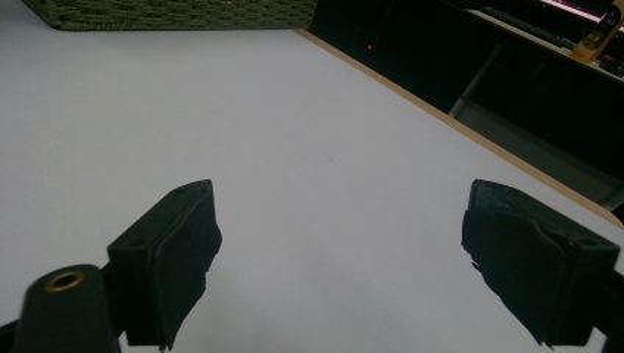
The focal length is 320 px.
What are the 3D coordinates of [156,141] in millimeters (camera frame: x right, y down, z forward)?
(-107, -24, 220)

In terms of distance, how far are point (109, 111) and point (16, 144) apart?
60mm

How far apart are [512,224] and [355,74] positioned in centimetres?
42.0

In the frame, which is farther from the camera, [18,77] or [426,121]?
[426,121]

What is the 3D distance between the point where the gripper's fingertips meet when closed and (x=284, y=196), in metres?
0.113

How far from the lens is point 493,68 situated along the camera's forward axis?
144.9cm

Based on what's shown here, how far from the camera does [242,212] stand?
0.651ft

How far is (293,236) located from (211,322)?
70 millimetres

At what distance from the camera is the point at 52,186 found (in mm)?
168

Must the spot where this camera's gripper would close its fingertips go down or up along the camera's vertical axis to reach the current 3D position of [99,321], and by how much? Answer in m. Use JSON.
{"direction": "down", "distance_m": 0.016}

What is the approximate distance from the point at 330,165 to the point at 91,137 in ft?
0.557

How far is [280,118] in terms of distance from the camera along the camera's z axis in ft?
0.981

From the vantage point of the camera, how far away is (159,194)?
187 mm

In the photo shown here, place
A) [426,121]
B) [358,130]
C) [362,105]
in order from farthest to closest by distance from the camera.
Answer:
[426,121] > [362,105] > [358,130]

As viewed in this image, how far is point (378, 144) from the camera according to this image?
0.323 m

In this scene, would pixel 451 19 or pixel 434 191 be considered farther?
pixel 451 19

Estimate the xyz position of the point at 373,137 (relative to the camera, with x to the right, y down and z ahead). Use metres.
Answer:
(0.064, -0.040, 0.331)

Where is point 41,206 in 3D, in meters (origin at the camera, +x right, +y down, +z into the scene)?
(-0.134, 0.015, 0.158)

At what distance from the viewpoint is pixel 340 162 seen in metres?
0.277

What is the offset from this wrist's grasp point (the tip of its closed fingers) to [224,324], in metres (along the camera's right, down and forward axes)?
(-0.049, 0.061, 0.033)

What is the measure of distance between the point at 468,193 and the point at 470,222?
0.244 meters

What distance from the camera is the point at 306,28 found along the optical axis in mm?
550

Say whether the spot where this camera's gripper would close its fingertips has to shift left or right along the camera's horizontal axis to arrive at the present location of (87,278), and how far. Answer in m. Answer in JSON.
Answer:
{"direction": "left", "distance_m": 0.050}

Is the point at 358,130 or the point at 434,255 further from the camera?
the point at 358,130

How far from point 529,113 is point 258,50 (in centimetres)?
148.8

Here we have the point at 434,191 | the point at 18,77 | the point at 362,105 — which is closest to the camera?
the point at 18,77

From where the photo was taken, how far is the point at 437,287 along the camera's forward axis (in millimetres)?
205
